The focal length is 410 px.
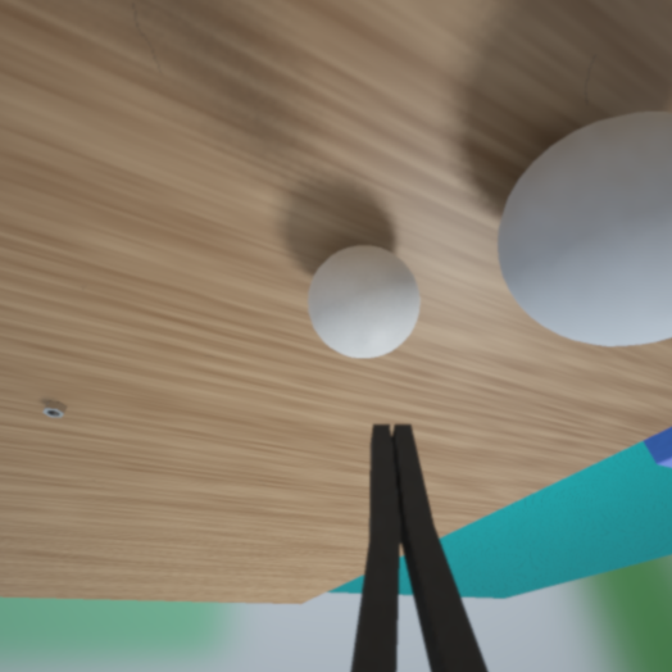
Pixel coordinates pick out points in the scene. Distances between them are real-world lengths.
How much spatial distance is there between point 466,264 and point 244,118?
0.103 m

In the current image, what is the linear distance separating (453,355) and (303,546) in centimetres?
37.2

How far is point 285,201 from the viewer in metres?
0.148

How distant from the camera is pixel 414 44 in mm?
113

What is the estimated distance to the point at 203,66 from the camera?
11.5 centimetres

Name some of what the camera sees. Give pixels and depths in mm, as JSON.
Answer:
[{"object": "ball", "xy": [363, 302], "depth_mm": 136}, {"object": "nut", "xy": [55, 409], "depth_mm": 234}]

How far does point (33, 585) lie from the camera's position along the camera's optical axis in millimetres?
570

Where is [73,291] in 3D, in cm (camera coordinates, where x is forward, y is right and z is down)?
(17.6, -11.2, -1.9)

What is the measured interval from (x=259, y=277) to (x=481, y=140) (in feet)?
0.322

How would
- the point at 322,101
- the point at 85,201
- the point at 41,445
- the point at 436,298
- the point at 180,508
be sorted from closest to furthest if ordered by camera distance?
the point at 322,101 → the point at 85,201 → the point at 436,298 → the point at 41,445 → the point at 180,508

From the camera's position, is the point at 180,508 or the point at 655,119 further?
the point at 180,508

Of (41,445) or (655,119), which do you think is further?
(41,445)

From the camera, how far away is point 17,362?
0.209 m

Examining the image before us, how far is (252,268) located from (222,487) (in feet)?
0.784

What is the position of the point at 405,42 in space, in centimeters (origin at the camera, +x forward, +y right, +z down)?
(11.3, 1.9, -8.1)

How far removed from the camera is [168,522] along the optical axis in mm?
401

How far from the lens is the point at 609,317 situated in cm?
10.6

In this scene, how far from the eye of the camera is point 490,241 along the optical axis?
164 mm
